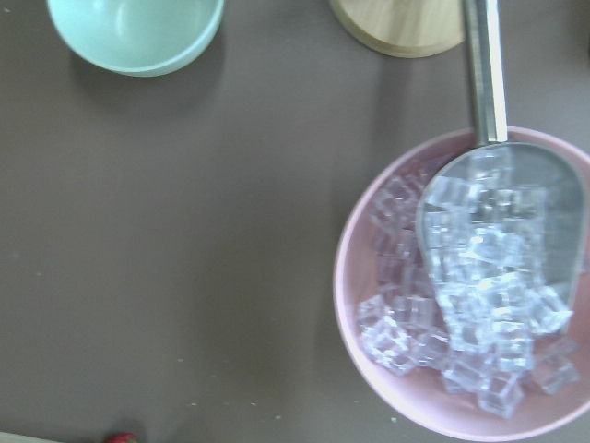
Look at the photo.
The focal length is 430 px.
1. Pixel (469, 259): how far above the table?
approx. 0.089 m
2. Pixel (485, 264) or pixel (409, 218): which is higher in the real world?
pixel (485, 264)
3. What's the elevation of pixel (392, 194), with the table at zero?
approx. 0.068 m
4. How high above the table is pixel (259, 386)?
approx. 0.000 m
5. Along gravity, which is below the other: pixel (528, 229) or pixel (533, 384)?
pixel (533, 384)
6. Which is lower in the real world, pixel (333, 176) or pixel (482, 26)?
pixel (333, 176)
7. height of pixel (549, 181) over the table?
approx. 0.100 m
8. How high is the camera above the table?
approx. 0.369 m
